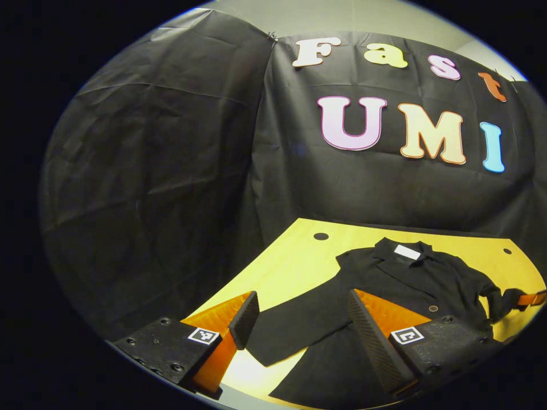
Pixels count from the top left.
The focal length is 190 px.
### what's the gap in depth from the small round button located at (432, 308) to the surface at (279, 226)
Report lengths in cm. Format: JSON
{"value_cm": 77.1}

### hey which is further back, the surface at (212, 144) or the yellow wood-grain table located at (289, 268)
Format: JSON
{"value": "surface at (212, 144)"}

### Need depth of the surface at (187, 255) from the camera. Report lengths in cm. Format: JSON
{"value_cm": 58.5}

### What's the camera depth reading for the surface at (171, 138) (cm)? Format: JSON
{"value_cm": 47.1}

